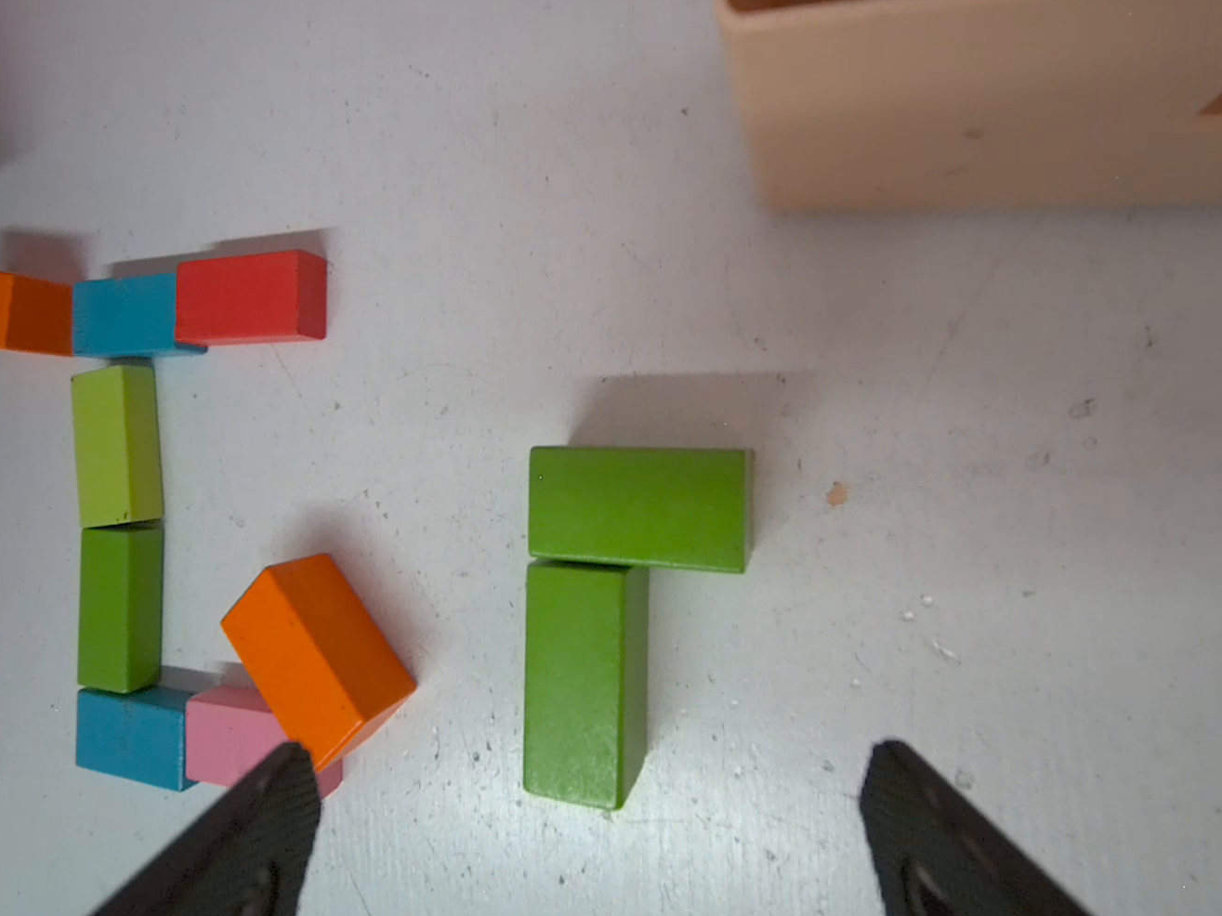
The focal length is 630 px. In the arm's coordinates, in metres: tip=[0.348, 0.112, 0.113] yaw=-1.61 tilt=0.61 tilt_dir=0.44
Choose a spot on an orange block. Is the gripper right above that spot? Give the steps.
Orange block: at (326, 671)
Where the gripper would land: (702, 622)
Offset right in the image: about -0.116 m
Offset up in the image: about -0.018 m
Image right, in the arm's axes = (cos(yaw), sin(yaw)) = (cos(-1.61), sin(-1.61)) = (-0.039, -0.999)
Image up, in the arm's axes = (-sin(yaw), cos(yaw)) = (0.999, -0.039)
Move = offset right * image right + offset up * image up = -0.116 * (-0.039, -0.999) + (-0.018) * (0.999, -0.039) = (-0.013, 0.117) m
Target = tip + move = (0.348, 0.112) + (-0.013, 0.117) = (0.335, 0.229) m
Length of the move = sqrt((-0.013)^2 + 0.117^2) = 0.118 m
Lined up (within 0.02 m)? 0.118 >= 0.02, so no
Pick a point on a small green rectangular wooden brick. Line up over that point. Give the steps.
Small green rectangular wooden brick: at (116, 392)
Where the gripper would land: (702, 622)
Offset right in the image: about -0.235 m
Offset up in the image: about 0.071 m
Image right, in the arm's axes = (cos(yaw), sin(yaw)) = (cos(-1.61), sin(-1.61)) = (-0.039, -0.999)
Image up, in the arm's axes = (-sin(yaw), cos(yaw)) = (0.999, -0.039)
Move = offset right * image right + offset up * image up = -0.235 * (-0.039, -0.999) + 0.071 * (0.999, -0.039) = (0.080, 0.232) m
Target = tip + move = (0.348, 0.112) + (0.080, 0.232) = (0.428, 0.344) m
Length of the move = sqrt(0.080^2 + 0.232^2) = 0.245 m
Already lined up (within 0.02 m)? 0.245 >= 0.02, so no
